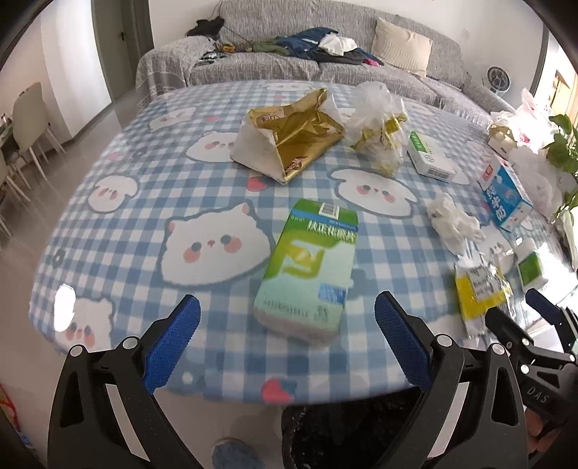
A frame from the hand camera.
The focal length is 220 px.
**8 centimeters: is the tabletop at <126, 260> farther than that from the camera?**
yes

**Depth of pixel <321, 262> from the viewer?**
12.9 centimeters from the camera.

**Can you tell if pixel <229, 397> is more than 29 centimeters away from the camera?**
no

